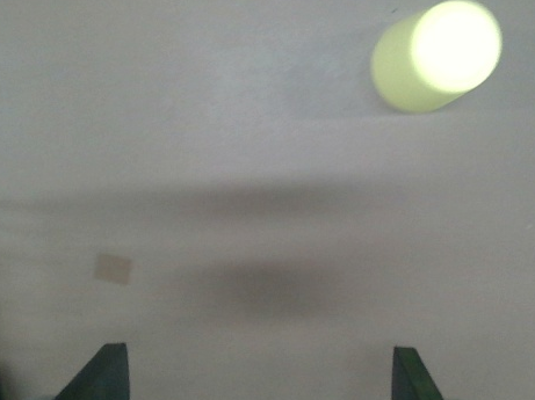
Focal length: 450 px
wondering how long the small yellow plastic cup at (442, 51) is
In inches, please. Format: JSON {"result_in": 4.0}
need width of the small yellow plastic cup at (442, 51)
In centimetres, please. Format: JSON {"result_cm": 5.8}
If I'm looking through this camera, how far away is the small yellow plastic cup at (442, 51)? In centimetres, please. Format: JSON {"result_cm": 27.8}
